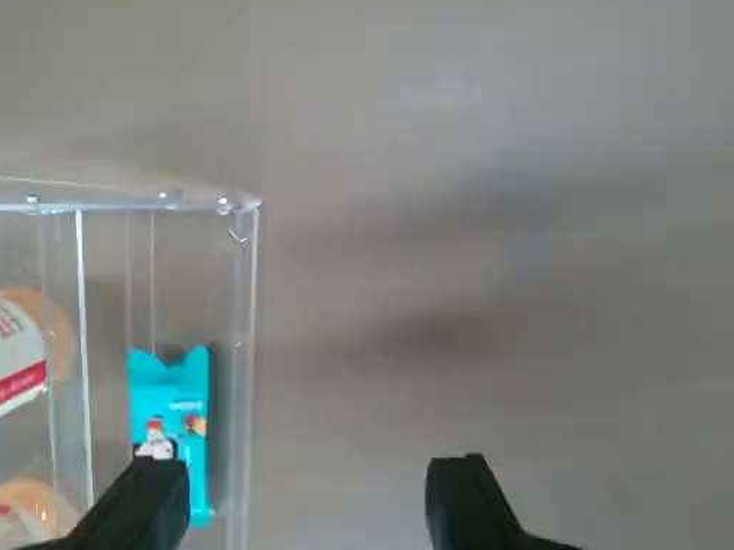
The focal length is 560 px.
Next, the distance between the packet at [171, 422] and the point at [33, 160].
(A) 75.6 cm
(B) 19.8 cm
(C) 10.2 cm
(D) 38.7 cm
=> (B)
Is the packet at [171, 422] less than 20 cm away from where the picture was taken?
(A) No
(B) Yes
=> (A)
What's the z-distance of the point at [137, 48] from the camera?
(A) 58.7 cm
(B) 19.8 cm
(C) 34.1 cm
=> (C)
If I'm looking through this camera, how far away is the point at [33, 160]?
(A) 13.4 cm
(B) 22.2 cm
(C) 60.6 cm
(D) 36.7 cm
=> (D)
